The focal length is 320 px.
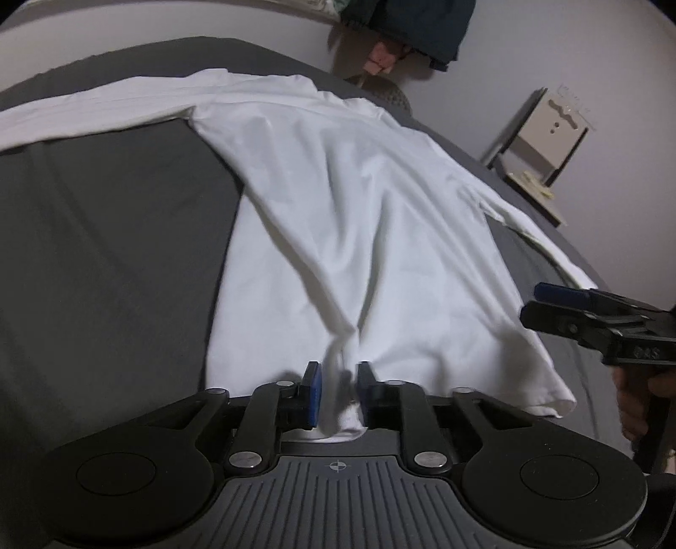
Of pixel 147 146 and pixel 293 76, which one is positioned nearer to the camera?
pixel 147 146

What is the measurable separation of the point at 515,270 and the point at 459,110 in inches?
60.40

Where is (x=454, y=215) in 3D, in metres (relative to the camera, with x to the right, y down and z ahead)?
(0.157, -0.099, 0.386)

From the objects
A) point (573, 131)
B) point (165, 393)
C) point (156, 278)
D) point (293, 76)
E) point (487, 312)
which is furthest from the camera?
point (573, 131)

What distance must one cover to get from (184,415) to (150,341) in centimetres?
9.0

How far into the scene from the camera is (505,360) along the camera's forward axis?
0.259 meters

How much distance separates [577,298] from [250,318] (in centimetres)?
27.8

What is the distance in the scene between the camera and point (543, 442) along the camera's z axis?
56mm

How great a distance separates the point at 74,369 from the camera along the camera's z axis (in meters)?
0.116

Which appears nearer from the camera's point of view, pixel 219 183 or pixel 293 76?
pixel 219 183

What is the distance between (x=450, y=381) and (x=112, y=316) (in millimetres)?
225

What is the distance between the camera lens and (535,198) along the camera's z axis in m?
1.223

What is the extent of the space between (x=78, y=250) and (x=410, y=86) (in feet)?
6.007

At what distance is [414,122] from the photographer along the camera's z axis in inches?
24.53

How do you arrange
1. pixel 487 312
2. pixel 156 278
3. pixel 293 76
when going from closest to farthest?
pixel 156 278 < pixel 487 312 < pixel 293 76

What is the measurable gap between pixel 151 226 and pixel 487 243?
39.3cm

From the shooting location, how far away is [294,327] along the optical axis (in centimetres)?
19.2

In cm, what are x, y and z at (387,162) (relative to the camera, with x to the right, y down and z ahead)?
(7.0, -17.1, 39.3)

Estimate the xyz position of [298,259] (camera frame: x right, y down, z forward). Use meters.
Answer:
(-0.026, -0.023, 0.229)

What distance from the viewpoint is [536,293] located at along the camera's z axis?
0.254m

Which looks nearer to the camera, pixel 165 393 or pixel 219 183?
pixel 165 393

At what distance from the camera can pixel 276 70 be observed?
51.1 centimetres

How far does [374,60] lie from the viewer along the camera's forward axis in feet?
3.875
